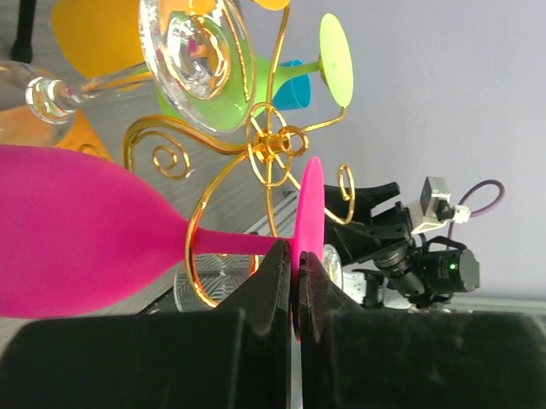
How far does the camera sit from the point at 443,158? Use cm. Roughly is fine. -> Roughly 75 centimeters
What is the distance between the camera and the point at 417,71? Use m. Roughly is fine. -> Roughly 0.71 meters
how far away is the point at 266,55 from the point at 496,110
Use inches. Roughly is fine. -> Roughly 19 inches
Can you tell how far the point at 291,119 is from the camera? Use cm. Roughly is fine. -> Roughly 87 centimeters
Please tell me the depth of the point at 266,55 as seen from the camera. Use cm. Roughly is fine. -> Roughly 85 centimeters
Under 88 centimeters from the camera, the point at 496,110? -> Yes
